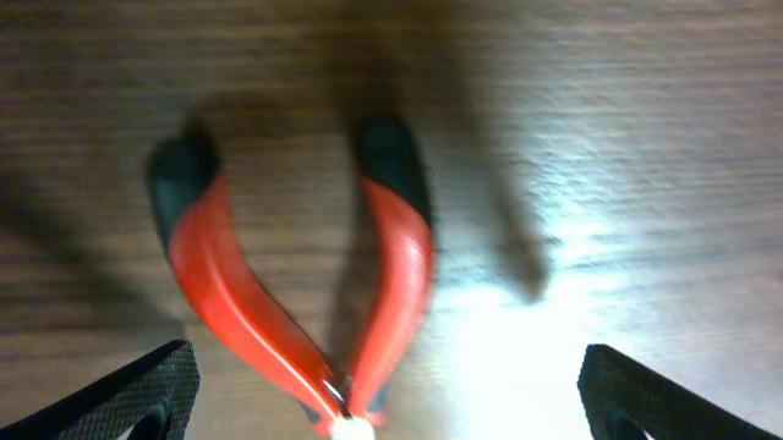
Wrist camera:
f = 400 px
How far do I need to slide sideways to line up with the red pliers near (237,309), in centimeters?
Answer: It's 3.0 cm to the left.
